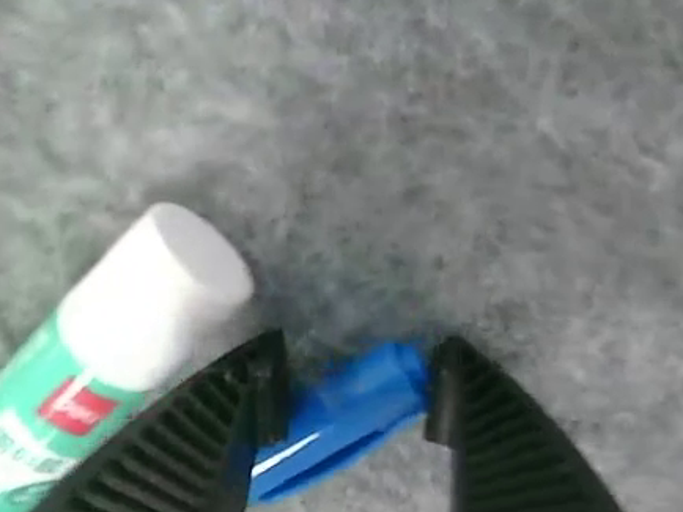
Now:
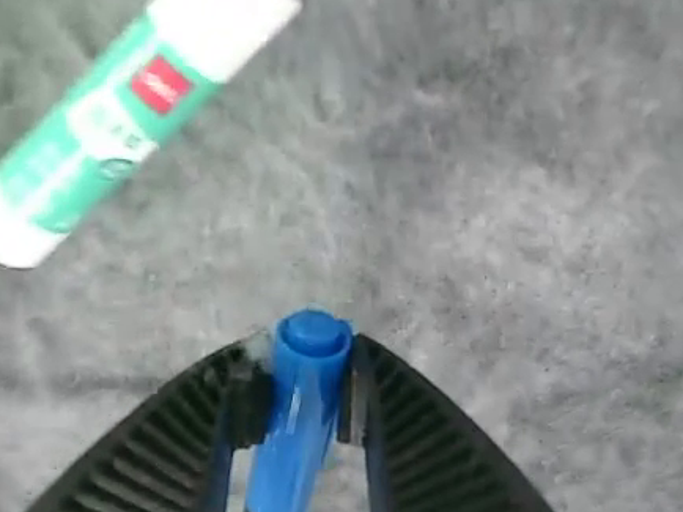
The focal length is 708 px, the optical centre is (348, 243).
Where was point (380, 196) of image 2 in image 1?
[365, 477]
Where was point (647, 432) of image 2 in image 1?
out of view
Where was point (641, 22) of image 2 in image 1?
[670, 273]
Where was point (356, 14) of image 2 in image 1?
[320, 282]
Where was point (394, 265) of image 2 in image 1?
out of view
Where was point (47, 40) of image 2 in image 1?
out of view
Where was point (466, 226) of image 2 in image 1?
hidden
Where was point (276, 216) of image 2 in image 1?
hidden
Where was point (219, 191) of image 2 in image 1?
hidden
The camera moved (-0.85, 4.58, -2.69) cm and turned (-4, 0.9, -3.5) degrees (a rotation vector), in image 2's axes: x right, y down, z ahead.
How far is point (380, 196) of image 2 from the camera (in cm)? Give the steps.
Match in image 1: (365, 477)
Lens distortion: small
With the camera's turn undone = (365, 477) rotated by (4, -0.9, 3.5) degrees = (341, 424)
Parallax in y = 424 - 196 = 228 px
Pixels from centre = 424 - 243 = 181 px
Depth = (focal length · move down - pixels from centre · move ahead) / parallax = (708 · 4.58 - 181 · (-2.69)) / 228 = (3242.64 - (-486.89)) / 228 = 3729.53 / 228 = 16.4 cm
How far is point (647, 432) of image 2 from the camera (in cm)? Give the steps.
Match in image 1: out of view, so can't triangulate
Depth ≈ 18.4 cm
